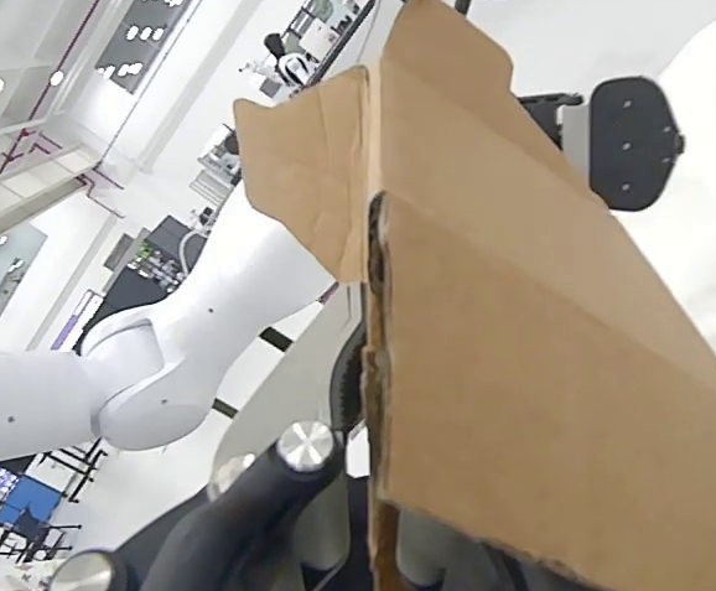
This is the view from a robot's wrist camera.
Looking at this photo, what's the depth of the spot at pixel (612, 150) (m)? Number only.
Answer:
0.26
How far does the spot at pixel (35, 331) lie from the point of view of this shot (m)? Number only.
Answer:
6.06
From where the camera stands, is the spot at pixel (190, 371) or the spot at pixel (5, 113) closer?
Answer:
spot at pixel (190, 371)
